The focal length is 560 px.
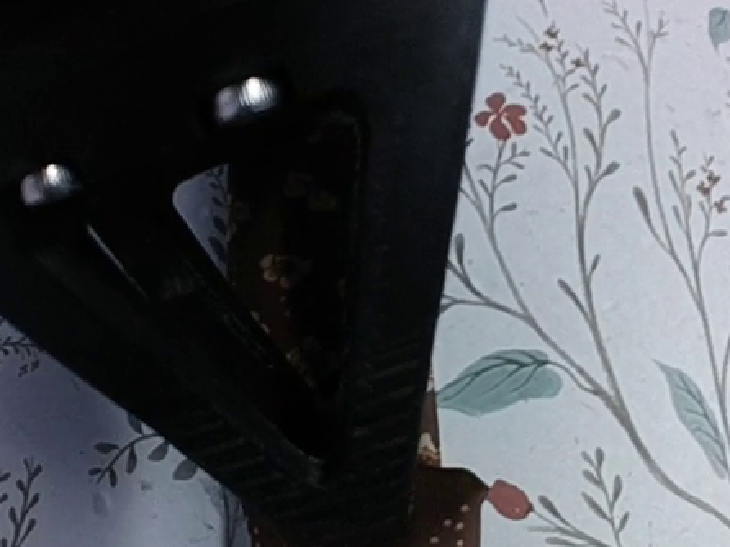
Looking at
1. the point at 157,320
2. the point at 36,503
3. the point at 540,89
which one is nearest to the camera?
the point at 157,320

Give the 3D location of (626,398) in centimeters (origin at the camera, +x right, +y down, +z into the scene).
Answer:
(5.4, 2.5, 10.5)

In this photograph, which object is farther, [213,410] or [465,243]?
[465,243]

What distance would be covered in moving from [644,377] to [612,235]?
0.034 m

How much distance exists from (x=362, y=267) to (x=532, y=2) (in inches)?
5.22

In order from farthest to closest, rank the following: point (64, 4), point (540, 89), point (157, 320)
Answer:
point (540, 89), point (157, 320), point (64, 4)

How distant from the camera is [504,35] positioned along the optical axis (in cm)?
14.7

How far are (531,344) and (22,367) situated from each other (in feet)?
0.387

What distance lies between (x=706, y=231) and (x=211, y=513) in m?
0.129

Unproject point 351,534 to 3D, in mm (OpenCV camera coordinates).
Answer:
(-2, 40, 80)

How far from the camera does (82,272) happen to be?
0.186 feet

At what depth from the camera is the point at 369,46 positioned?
1.94 inches

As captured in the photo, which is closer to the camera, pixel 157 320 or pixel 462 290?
pixel 157 320

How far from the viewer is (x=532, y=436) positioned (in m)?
0.103

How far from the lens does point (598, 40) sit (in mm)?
145

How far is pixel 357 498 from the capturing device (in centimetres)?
7.7

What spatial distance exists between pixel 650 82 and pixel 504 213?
0.214 feet

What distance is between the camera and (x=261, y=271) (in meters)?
0.116

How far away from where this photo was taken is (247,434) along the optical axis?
69 mm

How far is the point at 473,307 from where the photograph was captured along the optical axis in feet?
0.377

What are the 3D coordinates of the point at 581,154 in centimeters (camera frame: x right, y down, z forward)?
(5.3, -3.0, 12.9)

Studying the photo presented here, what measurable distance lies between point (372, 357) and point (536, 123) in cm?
9.2
